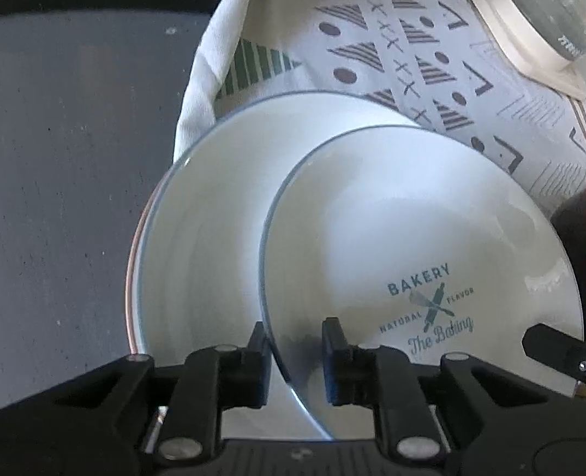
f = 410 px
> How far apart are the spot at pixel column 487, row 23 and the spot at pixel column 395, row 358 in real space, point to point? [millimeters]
467 mm
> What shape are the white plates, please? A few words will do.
Round
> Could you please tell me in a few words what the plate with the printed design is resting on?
Another white plate
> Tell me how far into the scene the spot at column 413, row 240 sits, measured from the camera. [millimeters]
198 mm
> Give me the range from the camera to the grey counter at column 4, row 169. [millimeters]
170 mm
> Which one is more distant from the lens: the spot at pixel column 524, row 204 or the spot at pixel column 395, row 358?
the spot at pixel column 524, row 204
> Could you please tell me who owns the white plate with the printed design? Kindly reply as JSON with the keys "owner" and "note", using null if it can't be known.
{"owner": null, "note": "The photo doesn't show who owns the plate, so I can't tell."}
